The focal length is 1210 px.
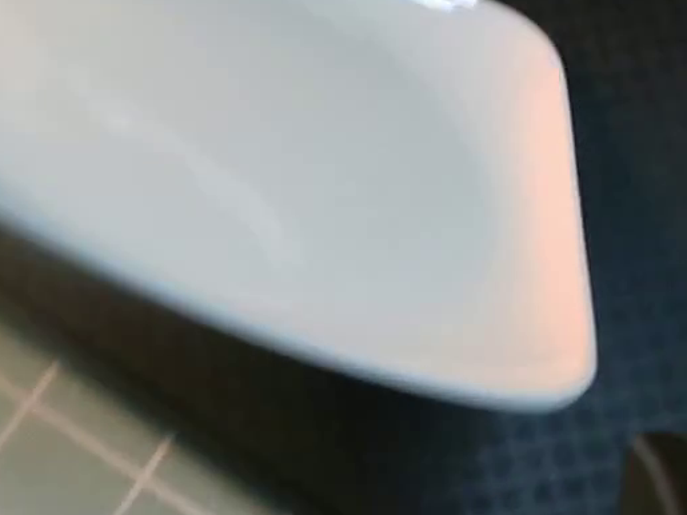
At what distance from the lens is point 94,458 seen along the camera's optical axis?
1.343ft

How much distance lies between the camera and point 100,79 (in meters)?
0.333

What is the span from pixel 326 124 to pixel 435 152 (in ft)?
0.115

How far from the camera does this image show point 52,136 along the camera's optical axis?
1.012 feet

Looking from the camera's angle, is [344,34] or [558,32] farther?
[558,32]

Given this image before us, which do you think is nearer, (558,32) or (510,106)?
(510,106)

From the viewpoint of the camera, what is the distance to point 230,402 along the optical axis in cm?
41.6

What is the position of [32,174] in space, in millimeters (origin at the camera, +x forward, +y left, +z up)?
(294, 77, 21)

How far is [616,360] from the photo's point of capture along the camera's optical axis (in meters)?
0.430

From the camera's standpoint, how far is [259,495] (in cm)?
40.7

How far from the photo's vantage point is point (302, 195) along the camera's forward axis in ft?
1.098

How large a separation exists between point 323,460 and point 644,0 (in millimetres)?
224

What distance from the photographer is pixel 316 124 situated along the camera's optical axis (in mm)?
356

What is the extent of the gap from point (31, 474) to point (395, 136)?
0.552 feet

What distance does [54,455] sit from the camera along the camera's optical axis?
1.341ft

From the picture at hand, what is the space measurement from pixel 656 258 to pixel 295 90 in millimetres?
159

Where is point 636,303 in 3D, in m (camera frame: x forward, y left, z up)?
(0.438, -0.104, -0.016)

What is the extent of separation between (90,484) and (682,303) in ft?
0.709

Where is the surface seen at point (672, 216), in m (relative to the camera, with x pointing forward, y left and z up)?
(0.451, -0.120, 0.015)

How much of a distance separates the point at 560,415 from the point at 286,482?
0.097 m
